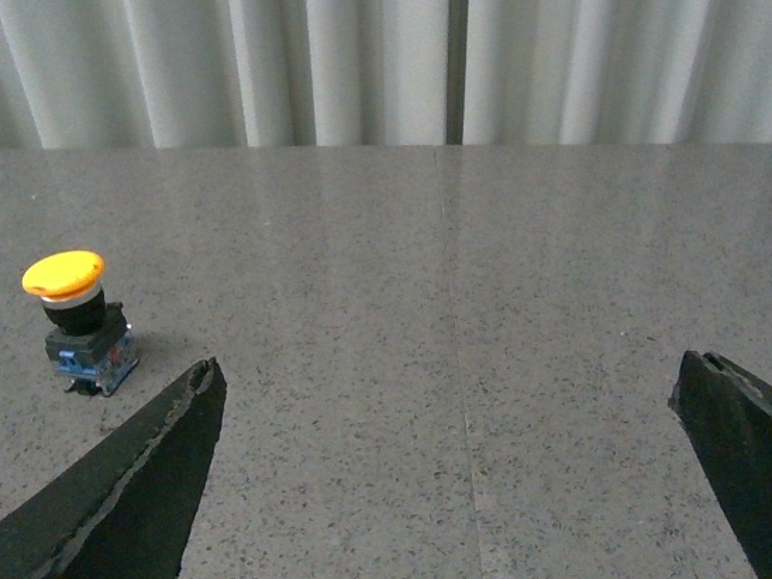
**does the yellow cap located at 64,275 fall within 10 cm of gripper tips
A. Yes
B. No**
B. No

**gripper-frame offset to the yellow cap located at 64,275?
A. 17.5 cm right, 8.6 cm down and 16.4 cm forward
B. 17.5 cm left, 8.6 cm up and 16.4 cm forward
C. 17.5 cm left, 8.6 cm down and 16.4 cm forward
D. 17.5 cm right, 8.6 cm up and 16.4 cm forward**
C. 17.5 cm left, 8.6 cm down and 16.4 cm forward

